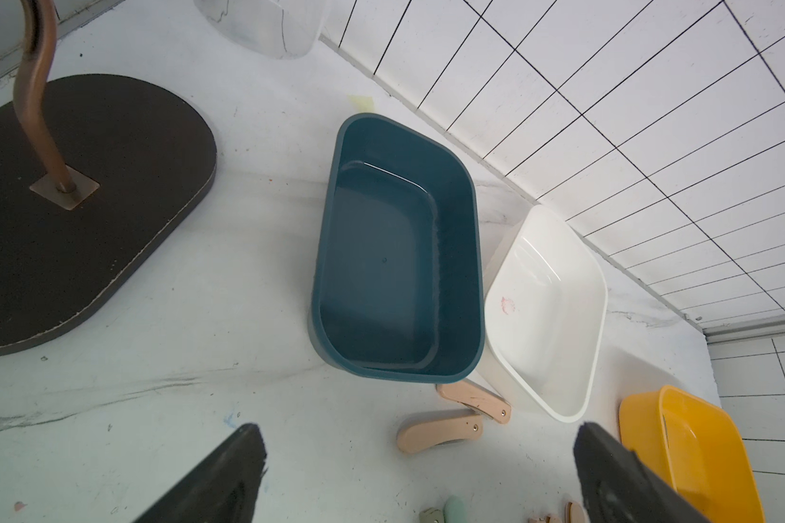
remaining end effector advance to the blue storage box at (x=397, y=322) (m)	0.206
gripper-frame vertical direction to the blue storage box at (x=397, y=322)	down
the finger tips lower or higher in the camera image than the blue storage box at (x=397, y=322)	lower
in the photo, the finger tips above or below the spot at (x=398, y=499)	above
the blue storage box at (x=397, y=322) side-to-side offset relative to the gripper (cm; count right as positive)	-1.4
